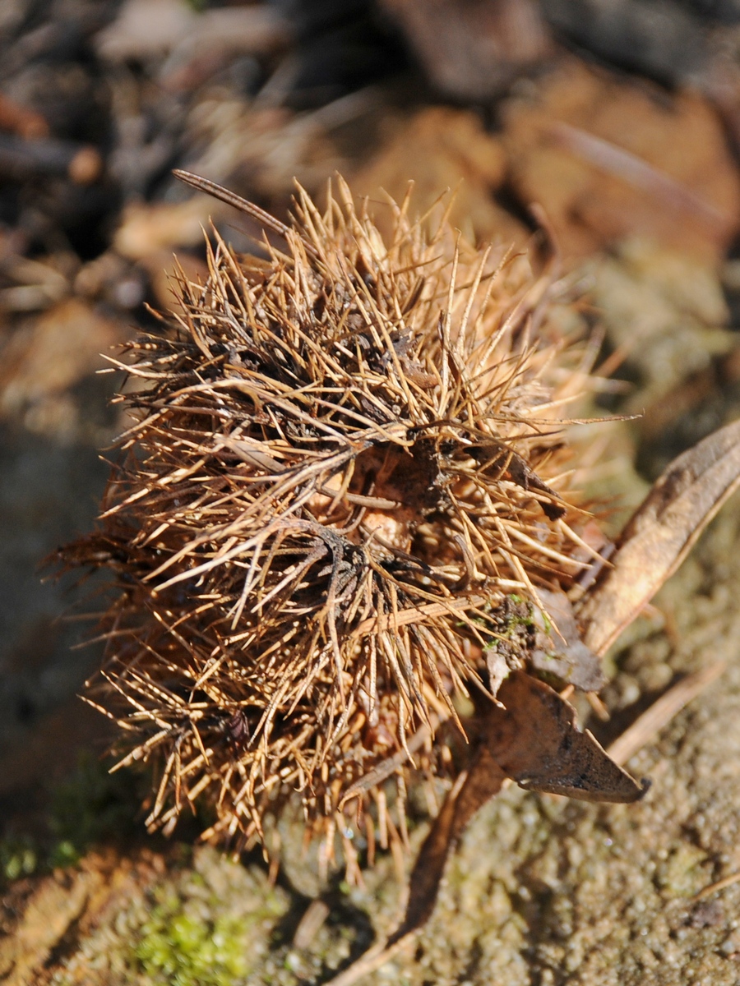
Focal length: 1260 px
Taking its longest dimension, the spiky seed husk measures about 5.2 cm.
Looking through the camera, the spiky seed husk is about 10.2 cm away.
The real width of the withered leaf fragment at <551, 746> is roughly 0.7 cm.
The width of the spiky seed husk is 3.7 cm.
